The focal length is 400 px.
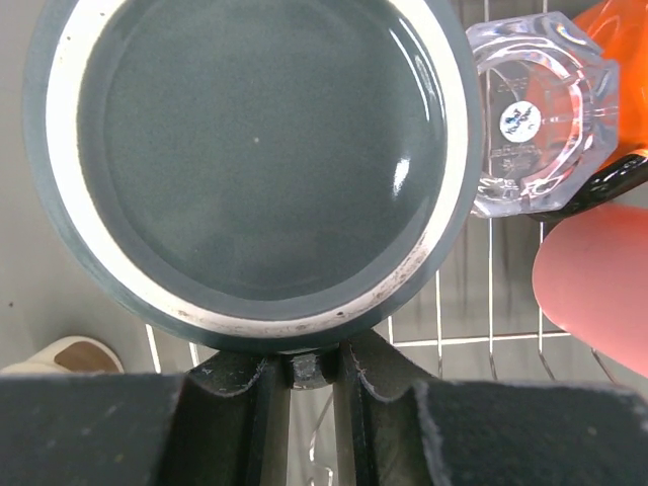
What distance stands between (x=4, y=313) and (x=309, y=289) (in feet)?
1.016

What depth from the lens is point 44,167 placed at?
6.6 centimetres

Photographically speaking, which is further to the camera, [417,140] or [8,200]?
[8,200]

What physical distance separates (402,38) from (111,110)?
0.053 m

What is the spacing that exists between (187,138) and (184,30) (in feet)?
0.059

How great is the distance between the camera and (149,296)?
7.1cm

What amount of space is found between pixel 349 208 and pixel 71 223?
49 mm

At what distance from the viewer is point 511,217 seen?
0.250 meters

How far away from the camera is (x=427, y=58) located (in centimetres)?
7.1

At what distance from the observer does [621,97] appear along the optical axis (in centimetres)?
13.7

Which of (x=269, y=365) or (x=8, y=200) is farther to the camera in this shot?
(x=8, y=200)

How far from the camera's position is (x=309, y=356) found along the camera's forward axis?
9.2 centimetres

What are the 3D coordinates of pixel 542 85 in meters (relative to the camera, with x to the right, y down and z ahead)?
(0.073, -0.054, 0.131)

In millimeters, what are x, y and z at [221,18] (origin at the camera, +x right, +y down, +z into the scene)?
(-18, -39, 67)

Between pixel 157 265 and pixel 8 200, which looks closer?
pixel 157 265

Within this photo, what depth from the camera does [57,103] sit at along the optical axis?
0.065m

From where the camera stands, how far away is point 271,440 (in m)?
0.069
